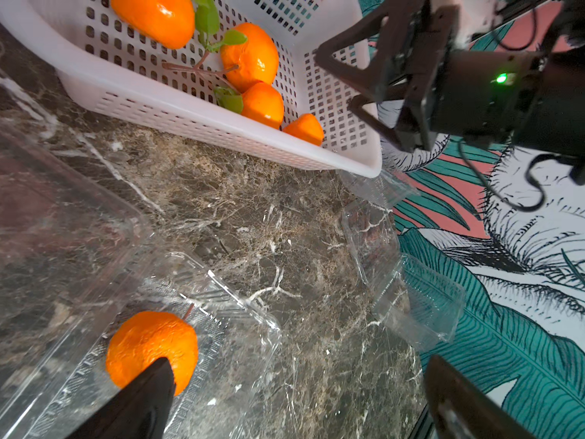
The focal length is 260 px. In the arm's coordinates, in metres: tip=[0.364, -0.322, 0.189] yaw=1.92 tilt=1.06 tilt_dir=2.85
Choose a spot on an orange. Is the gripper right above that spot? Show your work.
Orange: pixel (153, 334)
Where the gripper would land: (165, 343)
Error right in the picture ≈ -0.008 m
Error up in the picture ≈ 0.005 m
Picture right, in the arm's axes = (cos(yaw), sin(yaw)) = (cos(1.92), sin(1.92)) = (-0.342, 0.940)
Picture up, in the arm's axes = (-sin(yaw), cos(yaw)) = (-0.940, -0.342)
Move = error right · picture right + error up · picture up = -0.008 · (-0.342, 0.940) + 0.005 · (-0.940, -0.342) = (-0.002, -0.009) m
Goal = tip + move = (0.364, -0.322) + (-0.002, -0.009) = (0.362, -0.331) m
Length of the move = √((-0.002)² + (-0.009)²) = 0.009 m
Lined up (within 0.02 m)? 0.009 < 0.02, so yes
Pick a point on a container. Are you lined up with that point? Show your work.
Container: pixel (51, 259)
Where the gripper would land: (165, 343)
Error right in the picture ≈ -0.064 m
Error up in the picture ≈ 0.051 m
Picture right, in the arm's axes = (cos(yaw), sin(yaw)) = (cos(1.92), sin(1.92)) = (-0.342, 0.940)
Picture up, in the arm's axes = (-sin(yaw), cos(yaw)) = (-0.940, -0.342)
Move = error right · picture right + error up · picture up = -0.064 · (-0.342, 0.940) + 0.051 · (-0.940, -0.342) = (-0.026, -0.078) m
Goal = tip + move = (0.364, -0.322) + (-0.026, -0.078) = (0.338, -0.400) m
Length of the move = √((-0.026)² + (-0.078)²) = 0.082 m
Lined up (within 0.02 m)? 0.082 ≥ 0.02, so no
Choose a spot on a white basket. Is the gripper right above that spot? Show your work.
White basket: pixel (76, 18)
Where the gripper would land: (165, 343)
Error right in the picture ≈ -0.087 m
Error up in the picture ≈ 0.224 m
Picture right, in the arm's axes = (cos(yaw), sin(yaw)) = (cos(1.92), sin(1.92)) = (-0.342, 0.940)
Picture up, in the arm's axes = (-sin(yaw), cos(yaw)) = (-0.940, -0.342)
Move = error right · picture right + error up · picture up = -0.087 · (-0.342, 0.940) + 0.224 · (-0.940, -0.342) = (-0.181, -0.158) m
Goal = tip + move = (0.364, -0.322) + (-0.181, -0.158) = (0.183, -0.480) m
Length of the move = √((-0.181)² + (-0.158)²) = 0.240 m
Lined up (within 0.02 m)? 0.240 ≥ 0.02, so no
